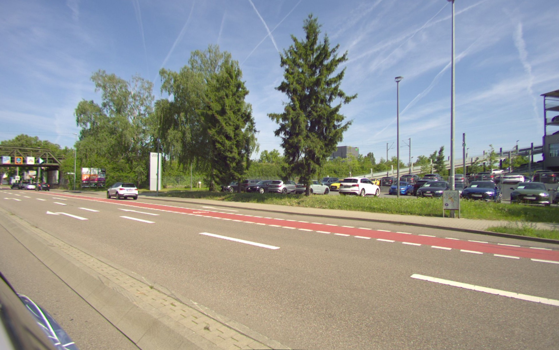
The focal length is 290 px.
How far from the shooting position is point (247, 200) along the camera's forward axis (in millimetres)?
23038

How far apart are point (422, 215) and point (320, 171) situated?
25.5 ft

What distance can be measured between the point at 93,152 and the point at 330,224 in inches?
1570

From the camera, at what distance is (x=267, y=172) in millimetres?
67043

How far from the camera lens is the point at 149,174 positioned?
4669 cm

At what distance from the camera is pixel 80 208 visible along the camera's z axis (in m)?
17.3

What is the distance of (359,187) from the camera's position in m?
22.4

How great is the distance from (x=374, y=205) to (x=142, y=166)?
129 ft

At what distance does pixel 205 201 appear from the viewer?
83.4 feet

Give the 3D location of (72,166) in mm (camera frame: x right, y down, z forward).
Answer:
(-42328, -1563, 60654)

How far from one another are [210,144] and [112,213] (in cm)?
1279

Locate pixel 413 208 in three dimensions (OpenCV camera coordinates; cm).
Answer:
(737, 182, 1551)

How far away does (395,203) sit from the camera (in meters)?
16.7

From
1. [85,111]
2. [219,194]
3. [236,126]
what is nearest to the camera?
[236,126]

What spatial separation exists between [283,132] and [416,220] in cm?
1064

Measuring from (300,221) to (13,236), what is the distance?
9479 mm

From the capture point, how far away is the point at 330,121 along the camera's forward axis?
19865mm

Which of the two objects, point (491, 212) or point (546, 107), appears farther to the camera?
point (546, 107)

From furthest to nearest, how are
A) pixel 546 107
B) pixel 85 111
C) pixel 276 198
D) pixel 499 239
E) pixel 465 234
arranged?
pixel 546 107 > pixel 85 111 > pixel 276 198 > pixel 465 234 > pixel 499 239

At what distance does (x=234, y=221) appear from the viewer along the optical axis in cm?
1214

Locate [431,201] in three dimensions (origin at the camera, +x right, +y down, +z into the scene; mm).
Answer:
(8752, 1479, 16298)

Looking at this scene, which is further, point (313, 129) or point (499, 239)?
point (313, 129)

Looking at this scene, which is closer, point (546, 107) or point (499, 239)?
point (499, 239)
